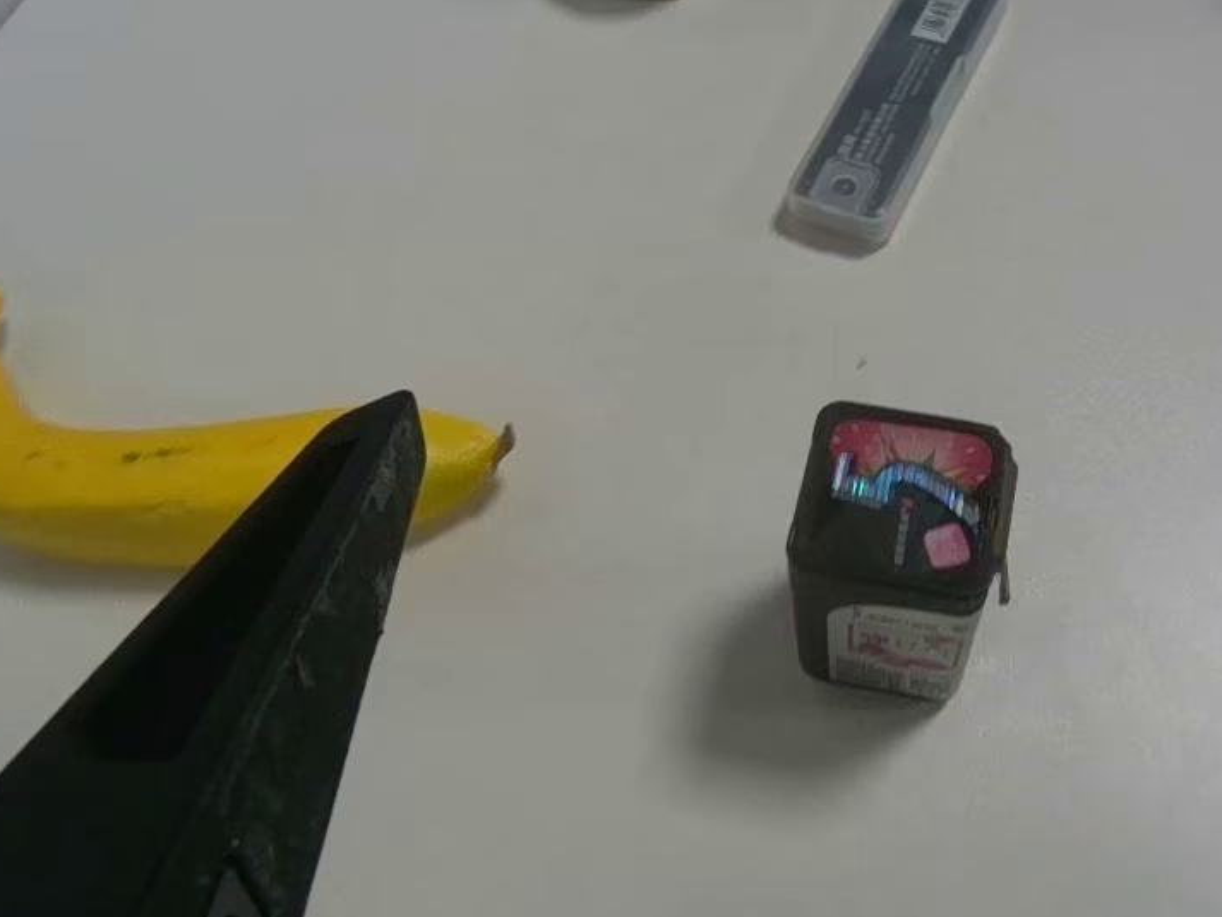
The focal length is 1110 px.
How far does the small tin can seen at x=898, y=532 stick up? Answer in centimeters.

It's 8.1 cm tall.

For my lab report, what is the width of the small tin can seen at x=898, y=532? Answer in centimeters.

About 4.3 cm across.

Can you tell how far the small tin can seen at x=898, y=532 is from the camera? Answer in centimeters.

The camera is 22.3 cm from the small tin can seen at x=898, y=532.

